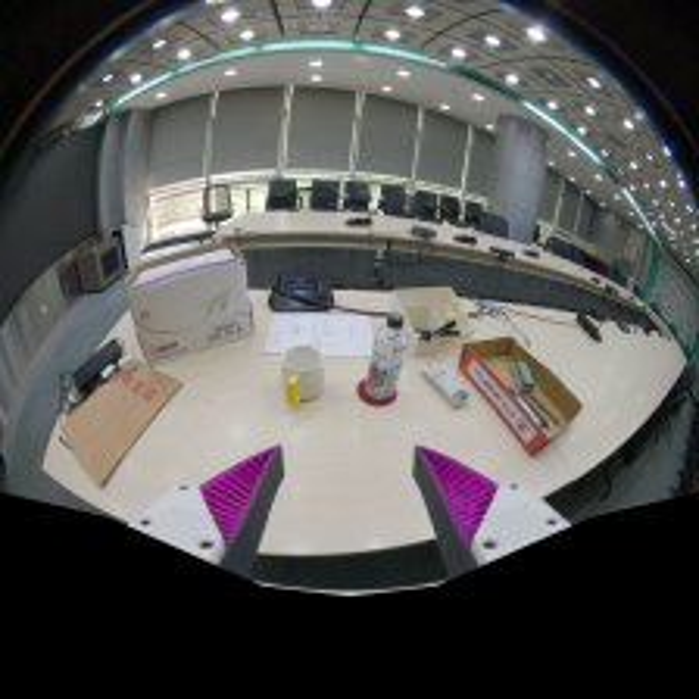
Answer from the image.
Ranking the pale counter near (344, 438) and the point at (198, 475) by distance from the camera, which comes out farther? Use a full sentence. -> From the camera's viewpoint, the farther of the pale counter near (344, 438) and the point at (198, 475) is the pale counter near (344, 438).
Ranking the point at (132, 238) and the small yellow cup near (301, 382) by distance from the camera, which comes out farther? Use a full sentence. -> From the camera's viewpoint, the farther of the point at (132, 238) and the small yellow cup near (301, 382) is the point at (132, 238).
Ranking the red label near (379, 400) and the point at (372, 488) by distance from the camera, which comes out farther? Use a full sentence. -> From the camera's viewpoint, the farther of the red label near (379, 400) and the point at (372, 488) is the red label near (379, 400).
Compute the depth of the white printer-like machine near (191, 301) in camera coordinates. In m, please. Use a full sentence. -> The range from the camera to the white printer-like machine near (191, 301) is 0.562m.
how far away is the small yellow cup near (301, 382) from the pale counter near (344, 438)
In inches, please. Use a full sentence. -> The estimated distance from the small yellow cup near (301, 382) to the pale counter near (344, 438) is 5.5in.
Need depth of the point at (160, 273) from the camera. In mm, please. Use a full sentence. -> From the lens, the point at (160, 273) is about 540mm away.
